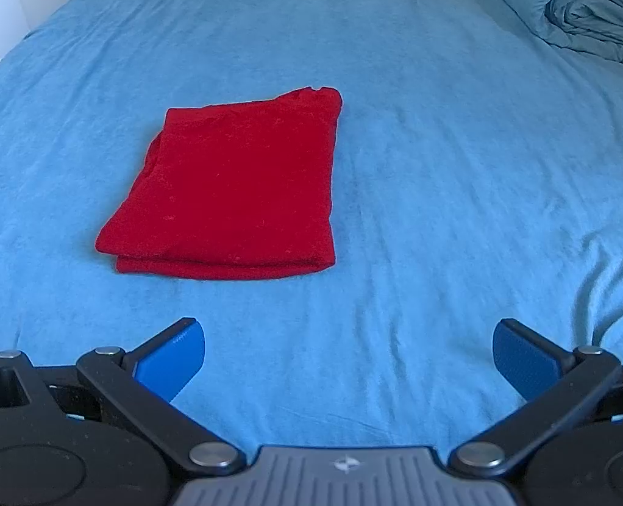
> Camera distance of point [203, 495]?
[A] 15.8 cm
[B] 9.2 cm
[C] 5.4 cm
[C] 5.4 cm
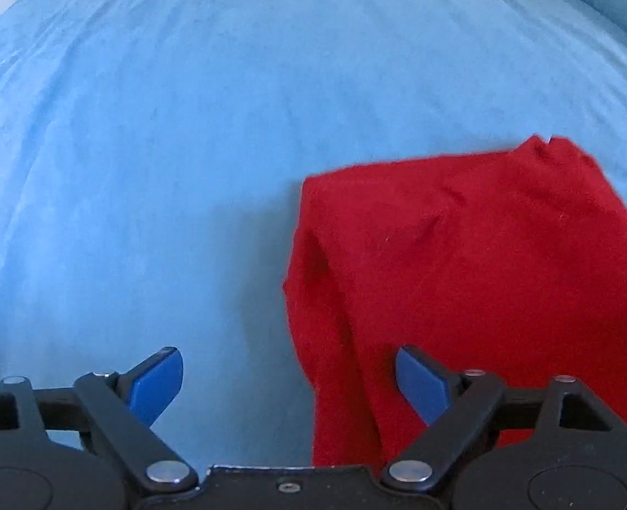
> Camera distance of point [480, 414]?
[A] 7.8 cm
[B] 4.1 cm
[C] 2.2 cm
[A] 7.8 cm
